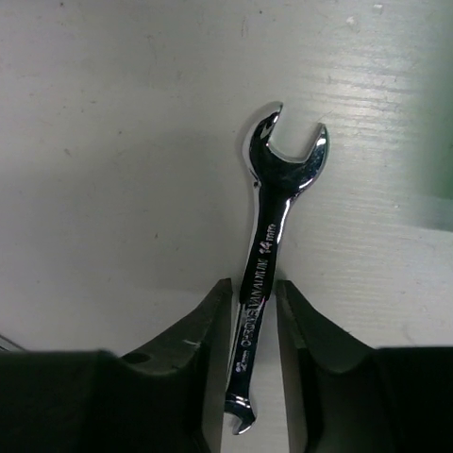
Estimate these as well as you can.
Operator: How far the fingers are from the wrench? [centimetres]
Robot: ~4.7 cm
